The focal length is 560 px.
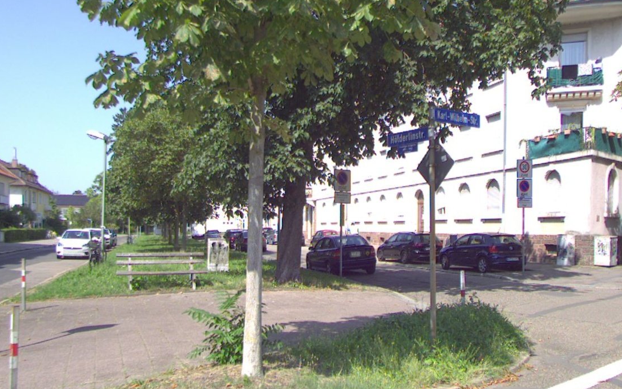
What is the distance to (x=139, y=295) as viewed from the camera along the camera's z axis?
11327mm

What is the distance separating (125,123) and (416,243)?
13426 mm

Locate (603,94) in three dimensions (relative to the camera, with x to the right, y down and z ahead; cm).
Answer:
(1225, -399, 2431)

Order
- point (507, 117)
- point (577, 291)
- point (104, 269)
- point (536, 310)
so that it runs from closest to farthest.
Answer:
point (536, 310), point (577, 291), point (104, 269), point (507, 117)

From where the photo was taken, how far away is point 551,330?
889 cm

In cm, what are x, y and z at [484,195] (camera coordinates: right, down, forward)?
(829, 6, 2730)

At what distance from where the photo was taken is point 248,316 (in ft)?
29.8

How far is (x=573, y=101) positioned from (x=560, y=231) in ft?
20.6

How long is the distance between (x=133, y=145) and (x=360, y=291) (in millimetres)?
11646

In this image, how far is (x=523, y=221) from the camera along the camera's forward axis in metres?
24.3

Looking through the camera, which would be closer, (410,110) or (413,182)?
(410,110)

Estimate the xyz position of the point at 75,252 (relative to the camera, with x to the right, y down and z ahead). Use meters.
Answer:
(-11.81, 2.76, 27.44)

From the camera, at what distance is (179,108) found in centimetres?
526

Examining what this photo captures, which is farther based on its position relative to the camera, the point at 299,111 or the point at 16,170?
the point at 16,170

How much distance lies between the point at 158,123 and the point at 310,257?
25.5 ft

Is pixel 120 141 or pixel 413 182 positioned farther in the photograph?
pixel 413 182

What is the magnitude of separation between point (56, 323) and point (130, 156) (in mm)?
14716

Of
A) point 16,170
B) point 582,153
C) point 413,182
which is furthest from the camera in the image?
point 16,170

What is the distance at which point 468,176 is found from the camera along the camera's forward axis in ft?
93.9

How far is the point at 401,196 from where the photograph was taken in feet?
119

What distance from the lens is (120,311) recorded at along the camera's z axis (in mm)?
9366

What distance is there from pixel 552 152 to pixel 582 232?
3.46 m

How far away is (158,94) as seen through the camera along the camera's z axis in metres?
5.26
